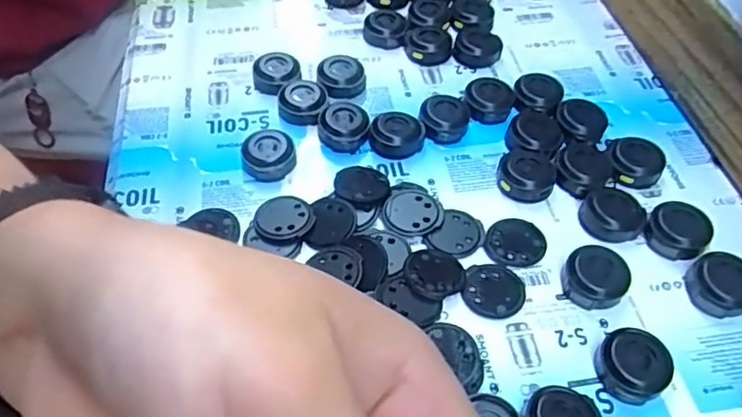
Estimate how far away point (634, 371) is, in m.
0.24
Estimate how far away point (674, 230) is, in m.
0.29
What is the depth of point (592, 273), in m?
0.27
